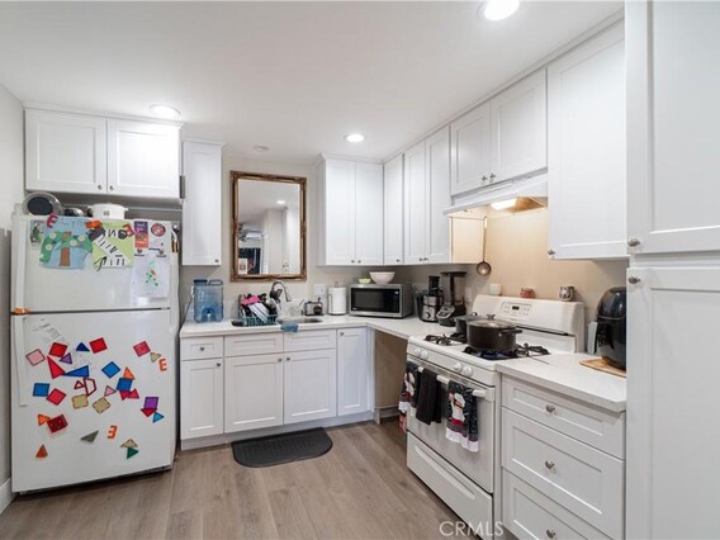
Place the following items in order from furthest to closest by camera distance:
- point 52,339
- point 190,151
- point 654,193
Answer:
point 190,151 → point 52,339 → point 654,193

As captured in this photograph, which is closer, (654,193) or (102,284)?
(654,193)

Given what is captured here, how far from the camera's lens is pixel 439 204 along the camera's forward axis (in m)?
2.63

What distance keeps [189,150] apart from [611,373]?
3152 mm

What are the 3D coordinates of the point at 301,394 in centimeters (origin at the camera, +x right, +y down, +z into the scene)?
(-49, 102, 277)

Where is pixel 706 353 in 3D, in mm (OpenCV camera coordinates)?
(980, 236, 1014)

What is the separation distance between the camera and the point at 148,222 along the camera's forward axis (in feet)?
6.93

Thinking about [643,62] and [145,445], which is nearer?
[643,62]

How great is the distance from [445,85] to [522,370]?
5.37 feet

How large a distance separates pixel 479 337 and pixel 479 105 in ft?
4.84

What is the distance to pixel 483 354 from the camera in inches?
71.6

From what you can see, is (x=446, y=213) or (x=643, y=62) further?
(x=446, y=213)

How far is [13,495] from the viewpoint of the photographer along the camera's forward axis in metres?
1.91

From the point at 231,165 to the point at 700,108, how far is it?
3146 mm

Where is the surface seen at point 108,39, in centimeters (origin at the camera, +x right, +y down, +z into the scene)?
(-119, -108, 155)

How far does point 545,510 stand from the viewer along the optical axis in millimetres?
1466

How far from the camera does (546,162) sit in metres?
1.82

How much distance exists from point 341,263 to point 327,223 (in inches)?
15.7

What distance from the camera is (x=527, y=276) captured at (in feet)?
7.55

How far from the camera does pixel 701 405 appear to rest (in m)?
1.02

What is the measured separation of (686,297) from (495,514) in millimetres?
1284

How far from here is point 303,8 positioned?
141cm

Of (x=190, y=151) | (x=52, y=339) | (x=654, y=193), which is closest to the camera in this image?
(x=654, y=193)
